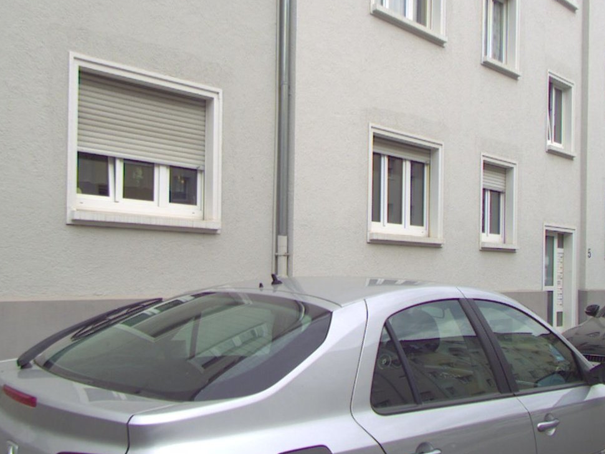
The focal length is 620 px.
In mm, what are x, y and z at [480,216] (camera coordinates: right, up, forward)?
(2986, 153, 10763)

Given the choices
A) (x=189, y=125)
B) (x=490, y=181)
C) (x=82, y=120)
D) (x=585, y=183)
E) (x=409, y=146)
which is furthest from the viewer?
(x=585, y=183)

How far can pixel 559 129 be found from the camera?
14.0 m

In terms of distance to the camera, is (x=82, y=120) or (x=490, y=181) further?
(x=490, y=181)

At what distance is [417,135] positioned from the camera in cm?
954

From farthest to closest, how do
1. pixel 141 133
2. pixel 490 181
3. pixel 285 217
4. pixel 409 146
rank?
1. pixel 490 181
2. pixel 409 146
3. pixel 285 217
4. pixel 141 133

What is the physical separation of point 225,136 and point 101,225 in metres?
1.88

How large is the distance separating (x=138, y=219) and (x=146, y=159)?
728 millimetres

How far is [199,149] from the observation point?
23.5 ft

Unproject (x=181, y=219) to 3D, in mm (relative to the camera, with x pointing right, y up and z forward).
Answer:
(-1326, 74, 6675)

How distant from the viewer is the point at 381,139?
9.24 metres

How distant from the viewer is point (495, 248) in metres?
11.1

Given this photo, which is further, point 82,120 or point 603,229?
point 603,229

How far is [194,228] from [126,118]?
134 centimetres

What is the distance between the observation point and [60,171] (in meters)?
5.82

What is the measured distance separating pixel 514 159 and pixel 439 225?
2.65 metres

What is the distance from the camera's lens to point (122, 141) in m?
6.46

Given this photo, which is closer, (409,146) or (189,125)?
(189,125)

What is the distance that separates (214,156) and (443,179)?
14.2ft

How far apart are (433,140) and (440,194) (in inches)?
32.3

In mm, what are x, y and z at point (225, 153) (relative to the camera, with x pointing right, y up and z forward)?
(-914, 823, 7227)

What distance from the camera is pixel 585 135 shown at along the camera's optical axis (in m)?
14.1

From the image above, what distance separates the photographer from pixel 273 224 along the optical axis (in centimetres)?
773
